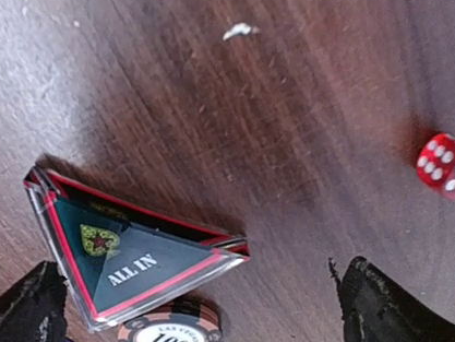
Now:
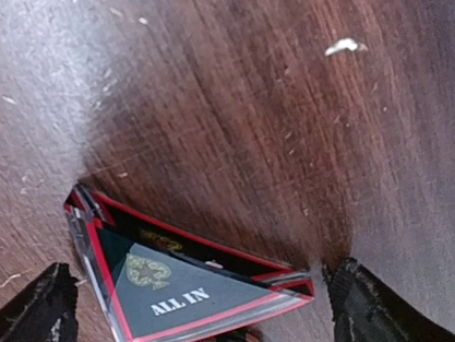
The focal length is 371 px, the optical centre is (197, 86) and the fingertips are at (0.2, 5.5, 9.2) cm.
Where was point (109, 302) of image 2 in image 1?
[72, 276]
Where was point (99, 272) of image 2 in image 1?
[60, 246]
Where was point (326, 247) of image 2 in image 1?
[255, 211]
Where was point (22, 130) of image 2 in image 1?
out of view
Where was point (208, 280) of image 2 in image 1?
[153, 245]
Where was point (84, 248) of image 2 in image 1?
[44, 224]
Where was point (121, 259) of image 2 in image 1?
[76, 230]
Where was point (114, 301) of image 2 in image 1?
[76, 274]
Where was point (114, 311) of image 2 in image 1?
[77, 286]
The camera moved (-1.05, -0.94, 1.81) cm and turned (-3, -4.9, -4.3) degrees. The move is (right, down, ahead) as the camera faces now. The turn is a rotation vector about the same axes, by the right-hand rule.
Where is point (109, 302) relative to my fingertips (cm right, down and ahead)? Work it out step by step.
Same point in image 1: (72, 276)
Lens distortion: significant, but it mostly cancels in the depth
Without the rotation = (72, 276) rotated by (3, 4.9, 4.3) degrees = (97, 239)
Shift in y = 239 − 302 = -63 px
Pixels from centre = 239 − 86 = 153 px
Depth = (focal length × move down − pixels from centre × move ahead) / shift = (371 × (-0.94) − 153 × 1.81) / (-63) = (-348.74 − 276.93) / (-63) = -625.67 / (-63) = 9.9 cm
Right of the camera ≈ -2.7 cm
Down from the camera ≈ 6.7 cm
From the fingertips = (right, down, depth) − fingertips = (-2.7, 6.7, 9.9) − (0.2, 5.5, 9.2) = (-2.9, 1.2, 0.7) cm
Between the fingers? maybe
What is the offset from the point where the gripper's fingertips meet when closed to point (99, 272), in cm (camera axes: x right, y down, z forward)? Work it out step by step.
Same point in image 1: (60, 246)
Lens distortion: significant, but it mostly cancels in the depth
Without the rotation = (60, 246) rotated by (3, 4.9, 4.3) degrees = (87, 210)
Shift in y = 210 − 272 = -62 px
Pixels from centre = 210 − 86 = 124 px
Depth = (focal length × move down − pixels from centre × move ahead) / shift = (371 × (-0.94) − 124 × 1.81) / (-62) = (-348.74 − 224.44) / (-62) = -573.18 / (-62) = 9.2 cm
Right of the camera ≈ -2.7 cm
Down from the camera ≈ 5.2 cm
From the fingertips = (right, down, depth) − fingertips = (-2.7, 5.2, 9.2) − (0.2, 5.5, 9.2) = (-2.9, -0.3, 0.0) cm
Between the fingers? maybe
